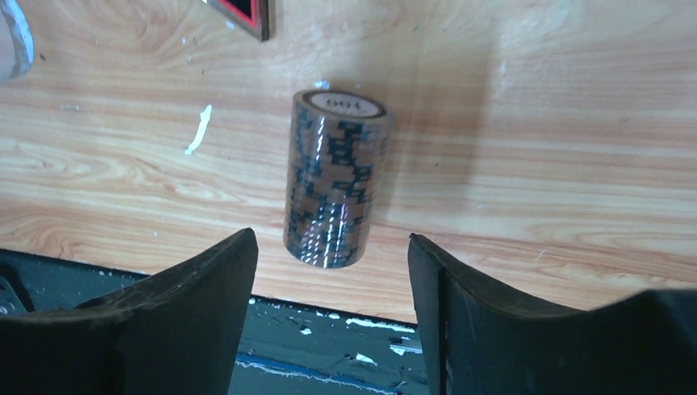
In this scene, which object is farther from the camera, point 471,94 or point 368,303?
point 368,303

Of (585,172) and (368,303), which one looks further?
(368,303)

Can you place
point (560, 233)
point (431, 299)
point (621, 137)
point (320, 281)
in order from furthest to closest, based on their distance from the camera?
point (320, 281) > point (560, 233) > point (621, 137) > point (431, 299)

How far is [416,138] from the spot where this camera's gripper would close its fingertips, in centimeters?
5.8

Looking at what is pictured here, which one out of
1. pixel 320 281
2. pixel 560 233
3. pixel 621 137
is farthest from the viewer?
pixel 320 281

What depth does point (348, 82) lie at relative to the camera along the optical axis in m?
0.151

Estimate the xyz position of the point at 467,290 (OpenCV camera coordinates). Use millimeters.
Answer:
(29, 22, 82)

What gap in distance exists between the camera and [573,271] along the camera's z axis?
17.1 cm

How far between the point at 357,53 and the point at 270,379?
246 mm

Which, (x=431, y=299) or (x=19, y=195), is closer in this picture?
(x=431, y=299)

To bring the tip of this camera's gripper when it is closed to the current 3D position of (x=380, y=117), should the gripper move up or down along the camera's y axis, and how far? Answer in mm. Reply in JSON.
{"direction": "up", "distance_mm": 46}

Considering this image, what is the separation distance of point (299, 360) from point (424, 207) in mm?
158

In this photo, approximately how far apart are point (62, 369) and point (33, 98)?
8.16 inches

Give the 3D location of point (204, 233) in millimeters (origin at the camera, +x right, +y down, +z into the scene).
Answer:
(-86, 23, 214)

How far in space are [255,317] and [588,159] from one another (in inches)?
8.45

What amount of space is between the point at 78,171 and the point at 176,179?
69 millimetres

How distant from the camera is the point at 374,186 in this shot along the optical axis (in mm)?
141

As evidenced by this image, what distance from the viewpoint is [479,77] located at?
5.45 inches

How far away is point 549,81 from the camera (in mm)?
134

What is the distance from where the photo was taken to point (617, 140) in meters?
0.138

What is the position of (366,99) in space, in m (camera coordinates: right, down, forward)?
(0.009, -0.040, 0.147)

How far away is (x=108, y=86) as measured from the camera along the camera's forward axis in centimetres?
17.9

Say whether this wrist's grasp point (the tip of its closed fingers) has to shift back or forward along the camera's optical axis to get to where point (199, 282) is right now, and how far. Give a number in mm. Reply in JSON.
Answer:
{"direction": "back", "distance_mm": 58}

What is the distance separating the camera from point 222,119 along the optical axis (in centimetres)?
17.3

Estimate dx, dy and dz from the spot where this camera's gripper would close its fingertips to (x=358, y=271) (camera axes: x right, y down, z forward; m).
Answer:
(0.014, 0.026, 0.052)

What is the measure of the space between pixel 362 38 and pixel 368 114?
3.6cm

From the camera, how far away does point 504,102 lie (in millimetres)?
141
